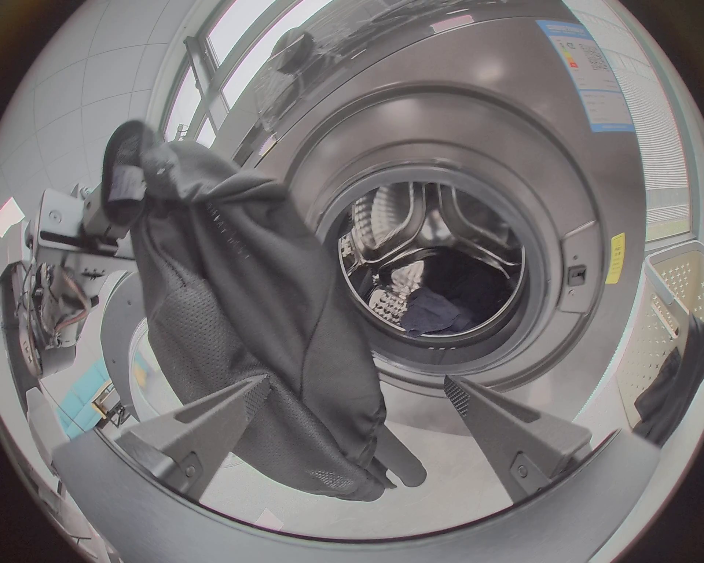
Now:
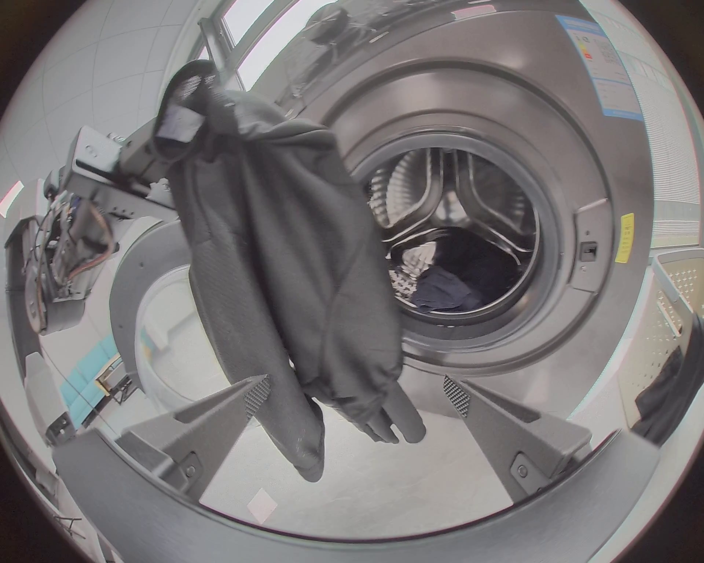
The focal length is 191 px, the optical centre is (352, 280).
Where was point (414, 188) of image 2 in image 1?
[398, 207]
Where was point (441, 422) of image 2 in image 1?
[441, 439]
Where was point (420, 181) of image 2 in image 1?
[403, 200]
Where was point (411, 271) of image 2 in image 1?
[401, 289]
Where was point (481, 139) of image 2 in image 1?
[458, 169]
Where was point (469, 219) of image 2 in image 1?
[454, 237]
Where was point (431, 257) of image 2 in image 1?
[420, 275]
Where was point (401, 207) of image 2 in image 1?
[387, 227]
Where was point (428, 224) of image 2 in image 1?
[414, 244]
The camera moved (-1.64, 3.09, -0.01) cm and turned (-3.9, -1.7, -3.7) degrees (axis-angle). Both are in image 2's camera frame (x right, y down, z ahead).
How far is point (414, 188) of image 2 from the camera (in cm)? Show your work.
Same point in image 1: (398, 207)
Lens distortion: too large to triangulate
Estimated depth ≈ 45.5 cm
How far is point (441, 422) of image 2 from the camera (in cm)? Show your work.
Same point in image 1: (441, 439)
Lens distortion: too large to triangulate
Estimated depth ≈ 41.2 cm
